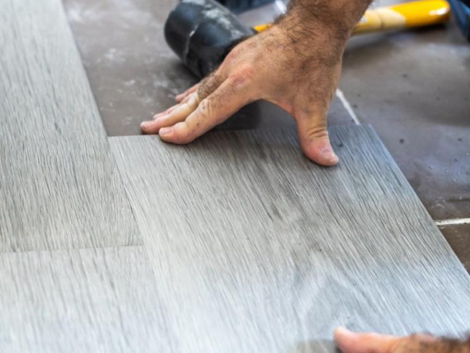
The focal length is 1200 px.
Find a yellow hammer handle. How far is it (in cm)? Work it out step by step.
Position in the image: (400, 16)
Edges: (258, 31), (449, 10)
Size in the image = sqrt((449 - 258)**2 + (31 - 10)**2) = 192 px
Actual size ~ 19.8 cm
Distance = focal length * actual size / size in the image = 1200 * 19.8 / 192 = 123.8 cm
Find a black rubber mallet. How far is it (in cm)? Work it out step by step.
Position in the image: (224, 30)
Edges: (165, 36), (449, 12)
Size in the image = sqrt((449 - 165)**2 + (36 - 12)**2) = 285 px
Actual size ~ 26.9 cm
Distance = focal length * actual size / size in the image = 1200 * 26.9 / 285 = 113.3 cm
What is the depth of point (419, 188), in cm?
104.7
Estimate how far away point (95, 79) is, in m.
1.126
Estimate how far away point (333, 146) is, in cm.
106.5
